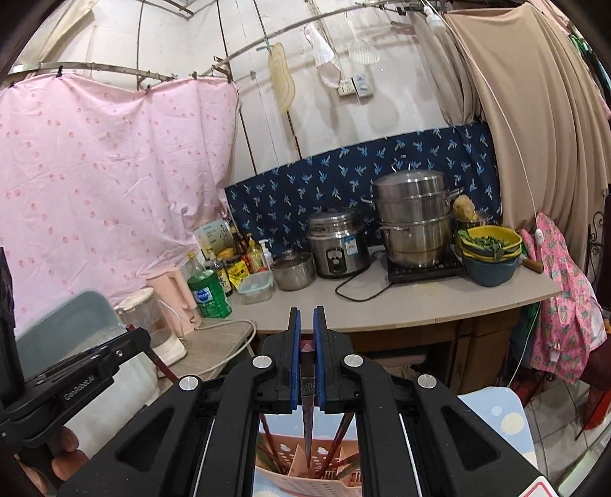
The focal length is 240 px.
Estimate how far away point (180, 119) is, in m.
0.89
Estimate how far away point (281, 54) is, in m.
0.76
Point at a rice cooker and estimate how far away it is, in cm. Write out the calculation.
Location: (336, 232)
Opposite edges: (310, 246), (365, 238)
Apparent size = √((365 − 310)² + (246 − 238)²) = 56 px
Physical size ≈ 22.3 cm
Distance = focal length × physical size ÷ apparent size = 240 × 22.3 ÷ 56 = 95.6 cm
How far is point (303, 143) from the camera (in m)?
1.16
